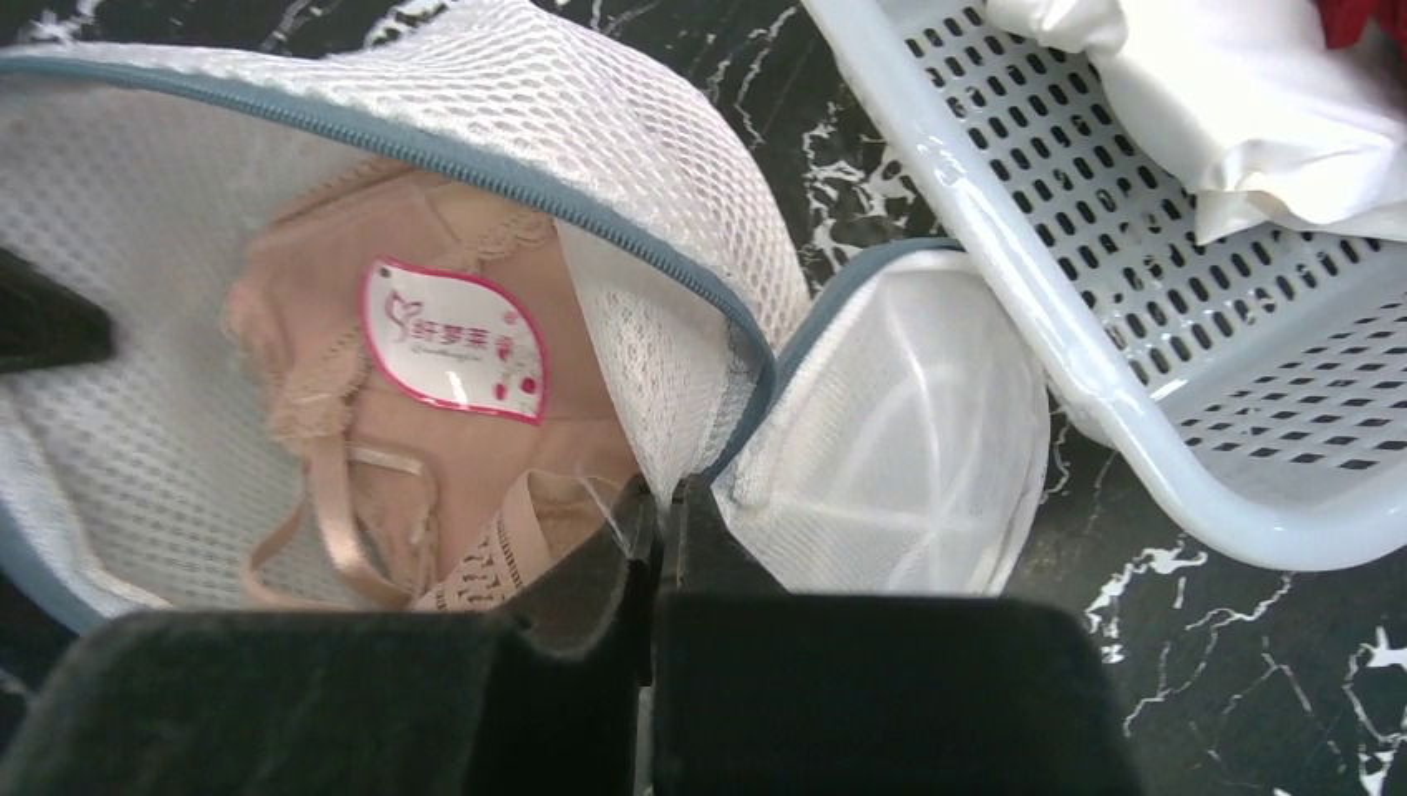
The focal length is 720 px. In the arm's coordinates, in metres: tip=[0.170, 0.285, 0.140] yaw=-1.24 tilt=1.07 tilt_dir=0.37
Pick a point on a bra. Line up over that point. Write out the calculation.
Bra: pixel (316, 357)
Where the gripper would land: (709, 516)
Error right in the image ≈ -0.094 m
Error up in the image ≈ 0.037 m
Image right, in the arm's axes = (cos(yaw), sin(yaw)) = (cos(-1.24), sin(-1.24)) = (0.325, -0.946)
Image up, in the arm's axes = (-sin(yaw), cos(yaw)) = (0.946, 0.325)
Move = error right × image right + error up × image up = -0.094 × (0.325, -0.946) + 0.037 × (0.946, 0.325) = (0.004, 0.101) m
Goal = tip + move = (0.170, 0.285) + (0.004, 0.101) = (0.174, 0.386) m
Distance to move = √(0.004² + 0.101²) = 0.101 m
Lined up to begin with (within 0.02 m)? 0.101 ≥ 0.02, so no
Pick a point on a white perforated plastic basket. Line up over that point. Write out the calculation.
White perforated plastic basket: pixel (1062, 282)
Where the gripper would land: (709, 516)
Error right in the image ≈ 0.095 m
Error up in the image ≈ 0.051 m
Image right, in the arm's axes = (cos(yaw), sin(yaw)) = (cos(-1.24), sin(-1.24)) = (0.325, -0.946)
Image up, in the arm's axes = (-sin(yaw), cos(yaw)) = (0.946, 0.325)
Move = error right × image right + error up × image up = 0.095 × (0.325, -0.946) + 0.051 × (0.946, 0.325) = (0.079, -0.073) m
Goal = tip + move = (0.170, 0.285) + (0.079, -0.073) = (0.249, 0.212) m
Distance to move = √(0.079² + (-0.073)²) = 0.108 m
Lined up to begin with (within 0.02 m)? 0.108 ≥ 0.02, so no
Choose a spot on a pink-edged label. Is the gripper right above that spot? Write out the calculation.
Pink-edged label: pixel (457, 340)
Where the gripper would land: (709, 516)
Error right in the image ≈ -0.058 m
Error up in the image ≈ 0.041 m
Image right, in the arm's axes = (cos(yaw), sin(yaw)) = (cos(-1.24), sin(-1.24)) = (0.325, -0.946)
Image up, in the arm's axes = (-sin(yaw), cos(yaw)) = (0.946, 0.325)
Move = error right × image right + error up × image up = -0.058 × (0.325, -0.946) + 0.041 × (0.946, 0.325) = (0.020, 0.068) m
Goal = tip + move = (0.170, 0.285) + (0.020, 0.068) = (0.190, 0.353) m
Distance to move = √(0.020² + 0.068²) = 0.071 m
Lined up (within 0.02 m)? 0.071 ≥ 0.02, so no
